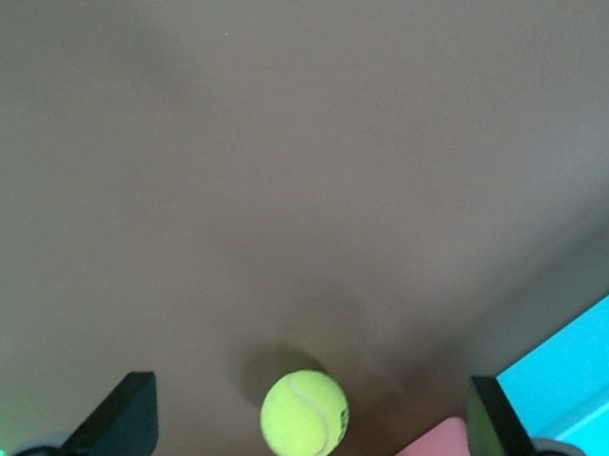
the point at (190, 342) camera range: 43.7 cm
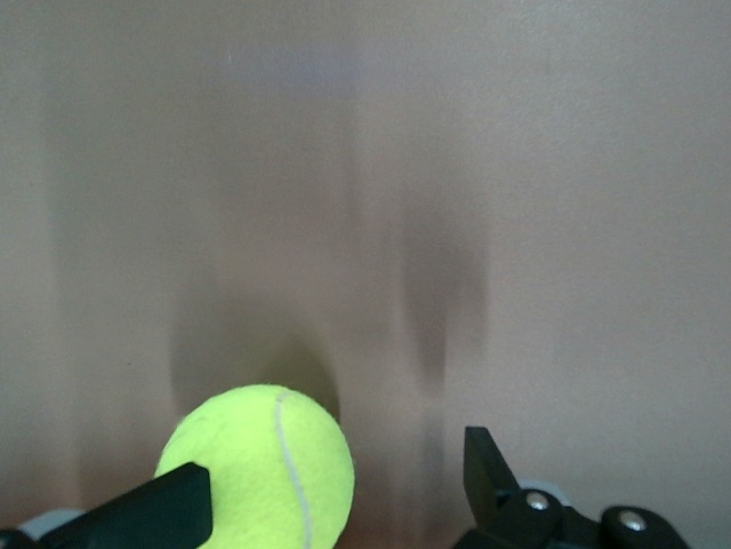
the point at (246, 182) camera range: 15.8 cm
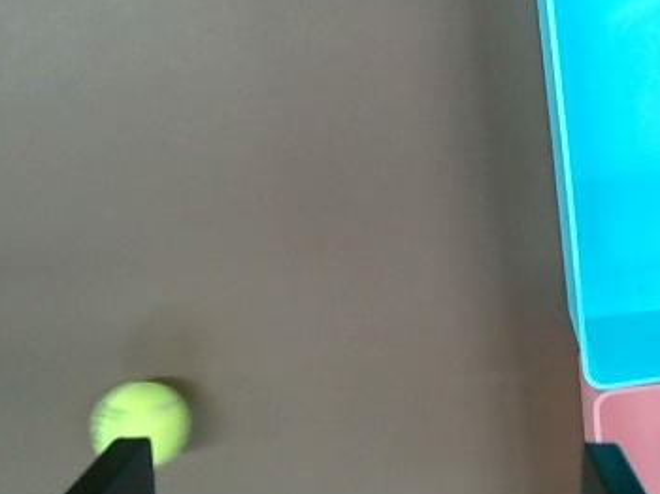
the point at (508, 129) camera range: 52.4 cm
